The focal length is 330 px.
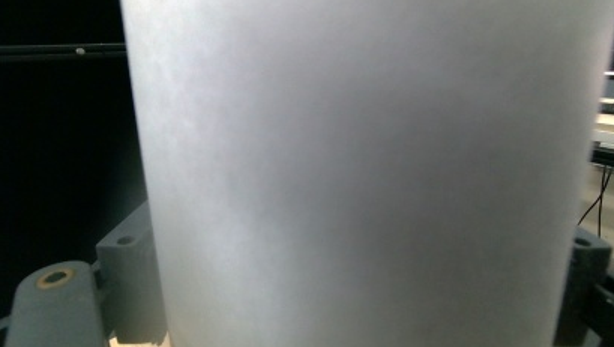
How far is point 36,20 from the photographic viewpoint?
0.87 metres

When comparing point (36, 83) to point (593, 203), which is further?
point (593, 203)

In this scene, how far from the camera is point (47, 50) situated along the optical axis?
90.1 cm

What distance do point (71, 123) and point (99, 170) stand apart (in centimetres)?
17.6

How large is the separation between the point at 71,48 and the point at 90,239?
0.64 meters

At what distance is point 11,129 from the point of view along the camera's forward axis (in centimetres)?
91.8

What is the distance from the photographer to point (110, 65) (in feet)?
3.31

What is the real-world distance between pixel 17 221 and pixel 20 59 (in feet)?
1.62

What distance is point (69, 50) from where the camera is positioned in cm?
93.1

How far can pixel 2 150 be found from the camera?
0.92 meters

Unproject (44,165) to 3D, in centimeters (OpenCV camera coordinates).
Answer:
(-81.8, -2.3, 99.6)

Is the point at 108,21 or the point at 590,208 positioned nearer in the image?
the point at 108,21

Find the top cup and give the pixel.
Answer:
(367, 175)

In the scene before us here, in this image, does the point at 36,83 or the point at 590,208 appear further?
the point at 590,208

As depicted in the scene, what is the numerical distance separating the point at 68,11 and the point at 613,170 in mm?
1810

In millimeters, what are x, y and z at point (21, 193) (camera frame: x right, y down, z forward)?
(-878, 60, 984)

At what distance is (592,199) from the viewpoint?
1.21 m

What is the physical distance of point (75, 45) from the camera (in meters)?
0.93
